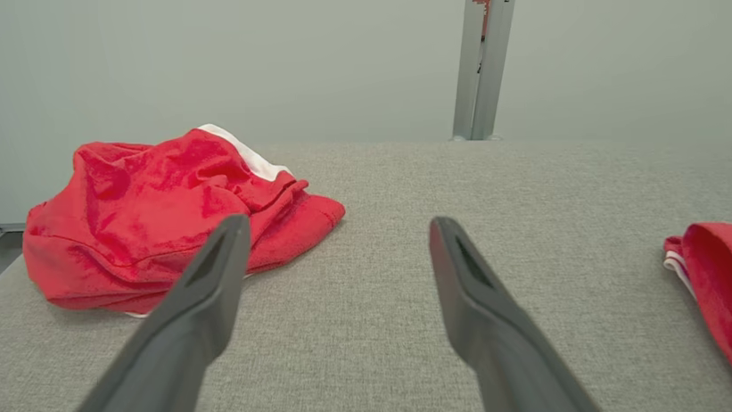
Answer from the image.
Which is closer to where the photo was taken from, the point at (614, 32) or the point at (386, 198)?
the point at (386, 198)
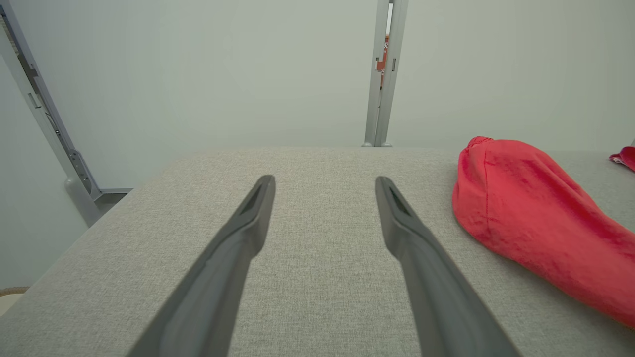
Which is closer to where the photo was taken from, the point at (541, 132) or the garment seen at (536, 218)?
the garment seen at (536, 218)
